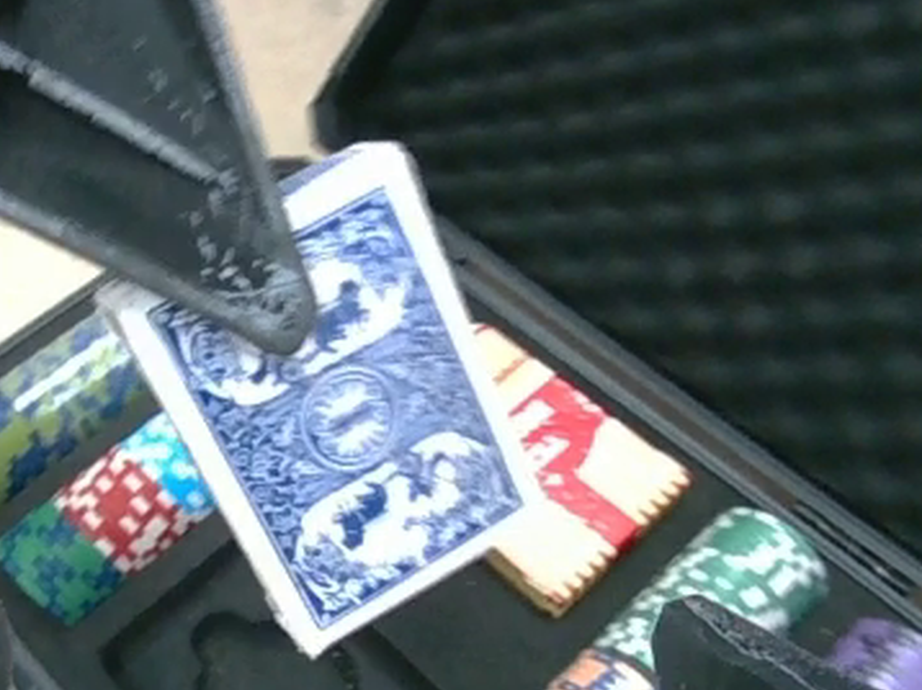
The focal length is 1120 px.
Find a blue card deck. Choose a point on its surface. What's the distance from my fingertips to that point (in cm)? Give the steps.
Where the fingertips would meet: at (331, 617), depth ≈ 15.0 cm
Blue card deck: at (366, 395), depth ≈ 24.0 cm
Forward = object depth - fingertip depth = 24.0 - 15.0 = 9.0 cm
Right of the fingertips ≈ 0.7 cm
Down from the fingertips ≈ -3.8 cm
Straight-line distance = sqrt(forward^2 + right^2 + down^2) = sqrt(9.0^2 + 0.7^2 + (-3.8)^2) = 9.8 cm
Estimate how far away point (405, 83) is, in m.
0.443
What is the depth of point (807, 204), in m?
0.374
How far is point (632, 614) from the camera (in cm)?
33.0
